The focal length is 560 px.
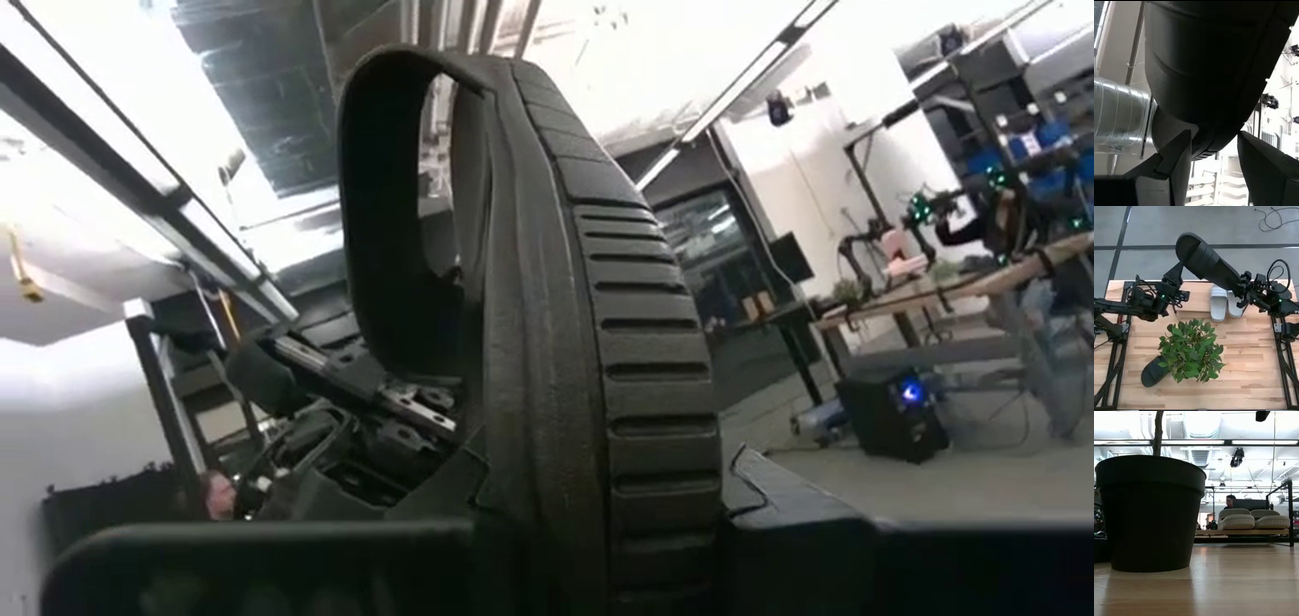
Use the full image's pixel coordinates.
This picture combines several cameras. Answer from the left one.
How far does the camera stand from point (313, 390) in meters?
0.28

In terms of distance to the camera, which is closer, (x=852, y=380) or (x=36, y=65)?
(x=36, y=65)

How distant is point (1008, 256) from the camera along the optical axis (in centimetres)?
290.0

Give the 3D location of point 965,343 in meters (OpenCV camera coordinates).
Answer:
(2.233, 0.204, 2.923)

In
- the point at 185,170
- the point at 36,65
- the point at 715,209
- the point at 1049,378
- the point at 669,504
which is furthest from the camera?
the point at 715,209

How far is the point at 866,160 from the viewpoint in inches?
152.53

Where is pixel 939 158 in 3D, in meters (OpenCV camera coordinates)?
(2.648, -0.978, 3.689)

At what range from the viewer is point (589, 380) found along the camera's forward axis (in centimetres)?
6.7

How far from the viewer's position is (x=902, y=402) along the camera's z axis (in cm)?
308.3

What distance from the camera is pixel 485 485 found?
65mm

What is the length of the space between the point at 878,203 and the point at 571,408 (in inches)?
177.42

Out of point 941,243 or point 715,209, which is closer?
point 941,243

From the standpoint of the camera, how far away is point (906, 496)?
276.4cm

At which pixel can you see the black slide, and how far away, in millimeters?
(632,343), 69 millimeters

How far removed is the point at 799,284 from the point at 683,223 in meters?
1.79

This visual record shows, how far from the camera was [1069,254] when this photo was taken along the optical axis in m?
2.76

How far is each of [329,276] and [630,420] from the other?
4955 millimetres
